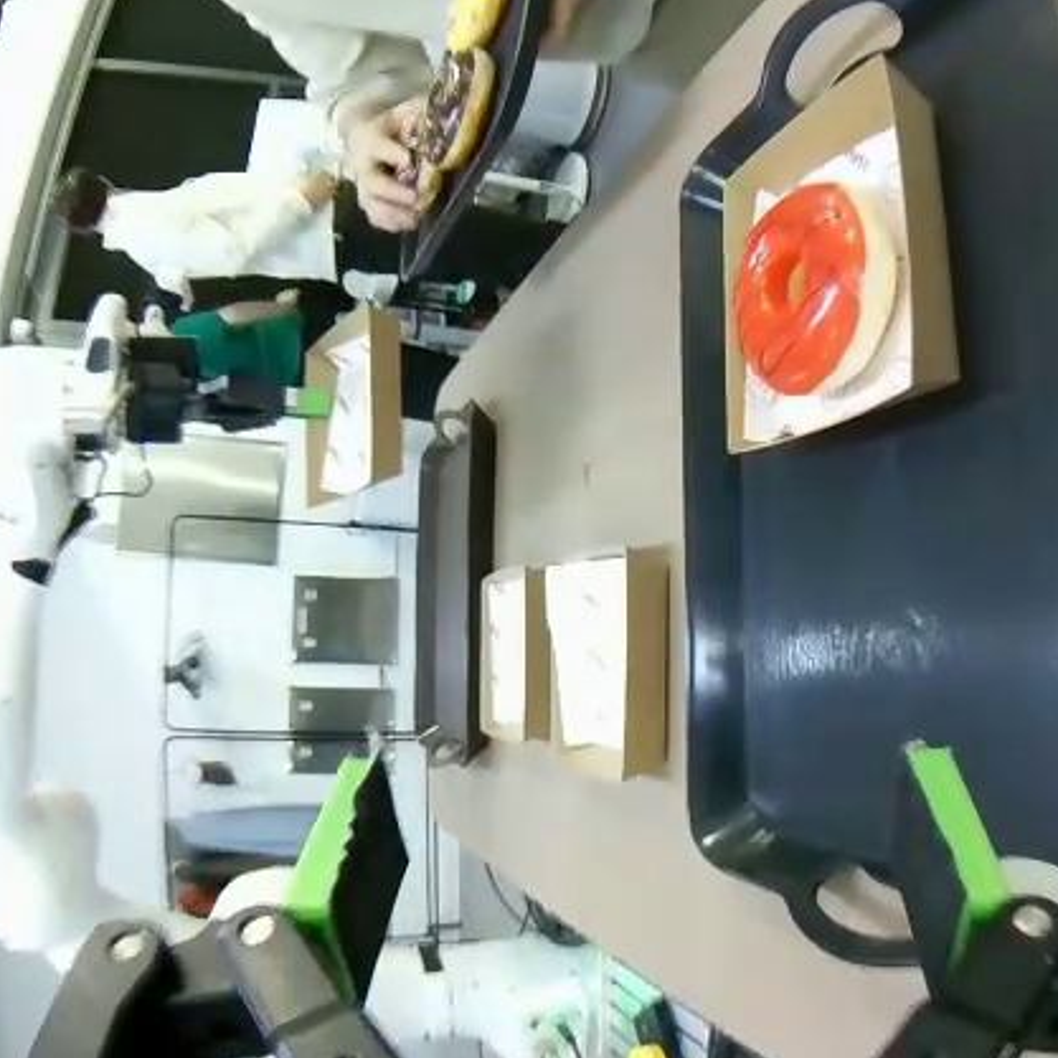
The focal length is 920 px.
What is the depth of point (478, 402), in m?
1.012
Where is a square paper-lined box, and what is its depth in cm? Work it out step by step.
Pixel: (607, 600)
Edge pixels: (607, 554), (607, 777)
Span in pixels = 777 − 554 = 223 px
Actual span ≈ 14.5 cm
Depth = focal length × actual span ÷ span in pixels = 920 × 14.5 ÷ 223 = 59.8 cm
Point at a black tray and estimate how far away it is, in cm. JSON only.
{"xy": [945, 572], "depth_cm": 33.3}
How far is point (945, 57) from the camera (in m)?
0.341
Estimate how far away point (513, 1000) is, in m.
0.947
